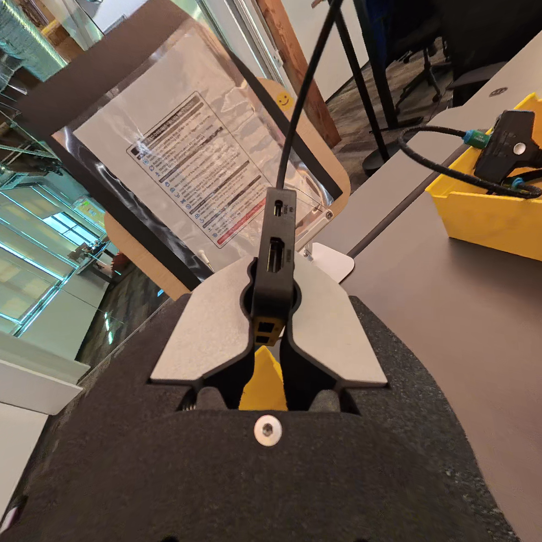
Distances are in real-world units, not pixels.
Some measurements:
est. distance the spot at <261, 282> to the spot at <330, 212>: 0.308 metres
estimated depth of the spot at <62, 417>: 2.409 metres
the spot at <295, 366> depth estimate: 0.070 metres
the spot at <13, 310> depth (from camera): 3.159 metres
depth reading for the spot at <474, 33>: 0.893 metres
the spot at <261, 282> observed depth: 0.081 metres
